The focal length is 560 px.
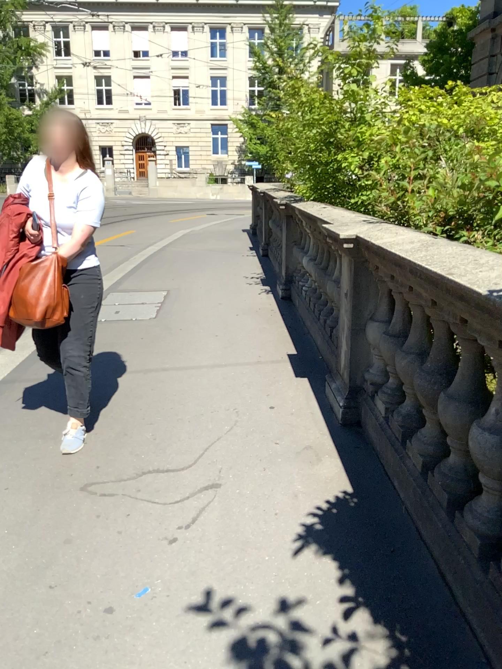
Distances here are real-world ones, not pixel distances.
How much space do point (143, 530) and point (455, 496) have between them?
119 cm

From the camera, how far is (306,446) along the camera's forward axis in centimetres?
283

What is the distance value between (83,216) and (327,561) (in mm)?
1963

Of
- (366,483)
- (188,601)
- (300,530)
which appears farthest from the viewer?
(366,483)

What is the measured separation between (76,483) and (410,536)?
4.84 ft

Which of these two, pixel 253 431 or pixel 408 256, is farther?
pixel 253 431

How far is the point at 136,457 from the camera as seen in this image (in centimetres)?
277

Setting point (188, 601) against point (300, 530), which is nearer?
point (188, 601)

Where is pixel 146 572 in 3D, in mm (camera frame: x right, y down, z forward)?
(-375, 852, 1971)

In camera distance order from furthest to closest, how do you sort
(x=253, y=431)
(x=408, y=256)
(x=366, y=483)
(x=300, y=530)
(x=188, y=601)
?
(x=253, y=431)
(x=366, y=483)
(x=300, y=530)
(x=408, y=256)
(x=188, y=601)

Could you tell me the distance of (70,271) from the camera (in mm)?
2811

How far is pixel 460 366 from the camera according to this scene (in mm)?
1909

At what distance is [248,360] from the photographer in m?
4.13

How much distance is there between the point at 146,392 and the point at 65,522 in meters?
1.40

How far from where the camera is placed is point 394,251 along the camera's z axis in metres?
2.16

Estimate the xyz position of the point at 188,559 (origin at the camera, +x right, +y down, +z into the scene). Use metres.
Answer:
(-0.23, 0.83, 2.03)

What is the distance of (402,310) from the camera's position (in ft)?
8.54

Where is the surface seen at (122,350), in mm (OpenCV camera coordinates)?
(-1041, 142, 4473)

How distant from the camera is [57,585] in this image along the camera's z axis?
75.6 inches

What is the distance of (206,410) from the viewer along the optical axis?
10.8 feet

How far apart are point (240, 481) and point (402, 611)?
0.96m

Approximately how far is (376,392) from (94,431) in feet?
5.08
